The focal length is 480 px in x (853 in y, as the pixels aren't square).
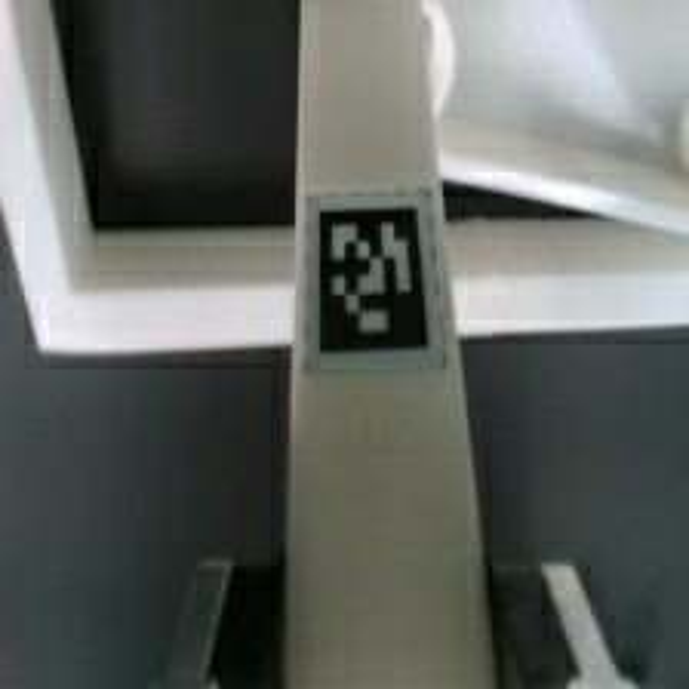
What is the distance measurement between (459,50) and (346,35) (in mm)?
127

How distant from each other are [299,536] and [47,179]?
0.587ft

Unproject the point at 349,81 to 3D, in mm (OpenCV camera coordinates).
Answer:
(0, -32, 107)

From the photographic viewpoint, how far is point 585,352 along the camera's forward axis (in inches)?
12.17

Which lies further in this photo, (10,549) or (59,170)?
(10,549)

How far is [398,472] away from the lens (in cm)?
8.0

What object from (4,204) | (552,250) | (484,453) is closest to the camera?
(4,204)

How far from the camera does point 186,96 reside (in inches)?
8.86

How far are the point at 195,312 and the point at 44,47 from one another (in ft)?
0.280

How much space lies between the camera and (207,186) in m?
0.243

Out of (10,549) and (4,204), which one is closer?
(4,204)

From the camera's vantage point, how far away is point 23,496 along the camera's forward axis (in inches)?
12.21

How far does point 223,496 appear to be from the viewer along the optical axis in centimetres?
32.8

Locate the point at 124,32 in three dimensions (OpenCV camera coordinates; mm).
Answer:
(-98, -75, 212)

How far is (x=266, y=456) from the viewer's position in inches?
12.52

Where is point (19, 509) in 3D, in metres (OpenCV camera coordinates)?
(-0.212, 0.062, 0.313)

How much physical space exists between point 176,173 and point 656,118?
0.240 metres

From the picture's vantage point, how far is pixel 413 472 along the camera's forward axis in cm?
8.0

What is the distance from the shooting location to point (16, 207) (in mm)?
203

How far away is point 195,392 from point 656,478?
0.331m

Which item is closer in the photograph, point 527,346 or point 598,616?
point 527,346

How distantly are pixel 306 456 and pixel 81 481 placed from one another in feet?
0.933

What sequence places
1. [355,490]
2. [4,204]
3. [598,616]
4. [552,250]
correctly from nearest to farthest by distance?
[355,490] < [4,204] < [552,250] < [598,616]
